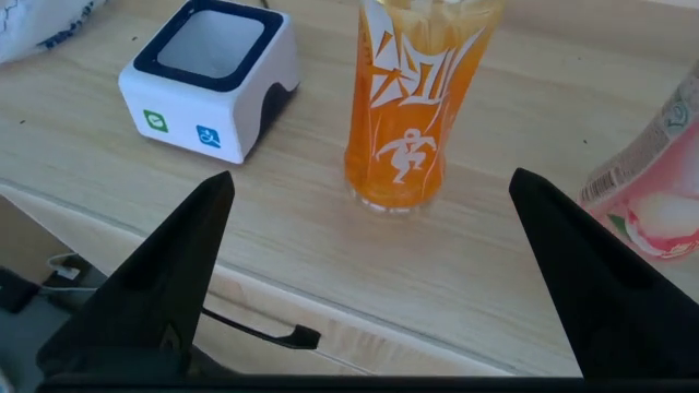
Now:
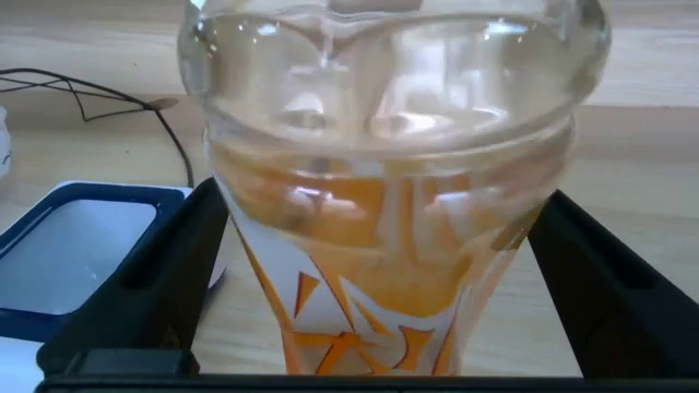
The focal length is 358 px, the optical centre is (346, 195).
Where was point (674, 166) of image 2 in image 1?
[675, 63]
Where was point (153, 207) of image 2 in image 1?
[261, 23]
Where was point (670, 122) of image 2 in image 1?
out of view
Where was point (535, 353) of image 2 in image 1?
[499, 163]
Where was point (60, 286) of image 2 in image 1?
[212, 63]
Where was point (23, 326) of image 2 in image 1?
[198, 81]
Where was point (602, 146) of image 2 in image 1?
[624, 37]
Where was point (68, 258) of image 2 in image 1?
[212, 47]
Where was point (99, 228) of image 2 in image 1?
[228, 31]
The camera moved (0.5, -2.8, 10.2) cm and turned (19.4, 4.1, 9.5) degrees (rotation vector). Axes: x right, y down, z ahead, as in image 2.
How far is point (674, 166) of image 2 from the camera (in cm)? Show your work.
In image 1: (675, 63)
Lens distortion: small
Without the rotation = (675, 63) rotated by (-19.4, -4.1, -9.5) degrees = (594, 150)
Shift in x = 594 - 674 = -80 px
Pixels from centre = 594 - 346 = 248 px
Depth = (focal length * move right - pixels from centre * move ahead) / shift = (358 * 0.5 - 248 * 10.2) / (-80) = (179 - 2529.6) / (-80) = -2350.6 / (-80) = 29.4 cm
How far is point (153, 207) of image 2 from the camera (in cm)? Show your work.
In image 1: (261, 23)
Lens distortion: small
Without the rotation = (261, 23) rotated by (-19.4, -4.1, -9.5) degrees = (226, 170)
Shift in x = 226 - 153 = 73 px
Pixels from centre = 226 - 346 = -120 px
Depth = (focal length * move right - pixels from centre * move ahead) / shift = (358 * 0.5 - (-120) * 10.2) / 73 = (179 - (-1224)) / 73 = 1403 / 73 = 19.2 cm
